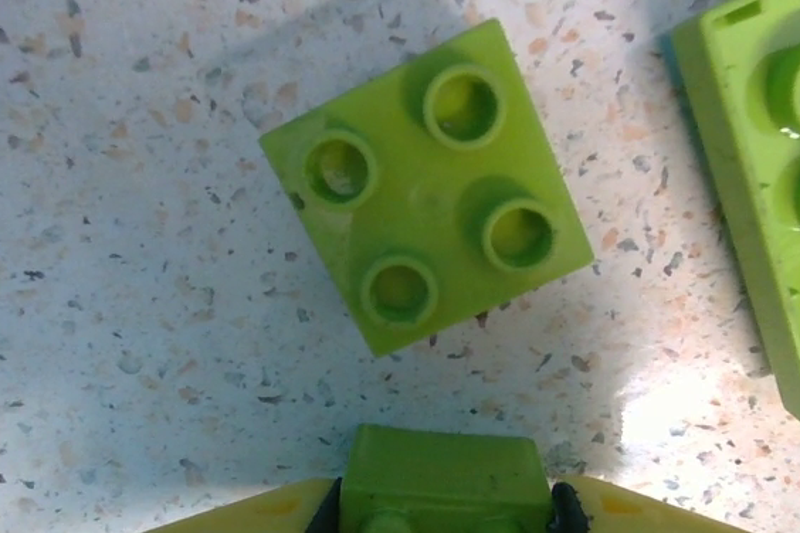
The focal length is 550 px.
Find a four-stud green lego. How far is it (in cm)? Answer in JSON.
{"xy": [426, 204], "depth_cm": 6.8}
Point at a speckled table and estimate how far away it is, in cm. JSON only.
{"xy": [142, 362], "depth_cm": 9.4}
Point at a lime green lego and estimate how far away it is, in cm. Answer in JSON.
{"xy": [441, 478], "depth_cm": 8.5}
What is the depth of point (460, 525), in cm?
8.2
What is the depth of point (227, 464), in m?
0.10
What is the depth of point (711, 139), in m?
0.08
